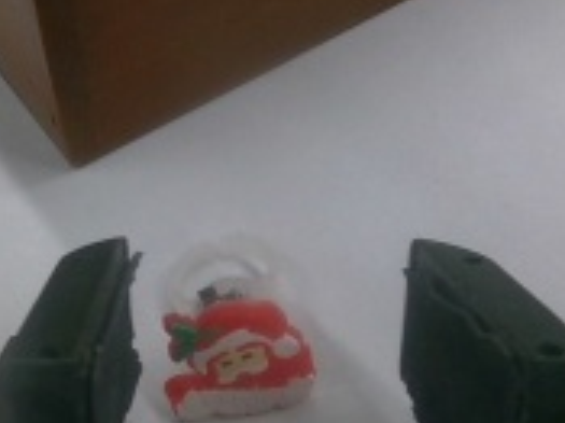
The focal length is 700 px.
Along the viewing direction, how far away is the spot at pixel 511,250? Report lengths in cm. Number only. 14.3
How much distance separates the camera from the spot at pixel 50,104? Report lengths in cm. Number only. 13.2
Camera-to-spot at pixel 327,75 range? Report lengths in cm. Number only. 16.6
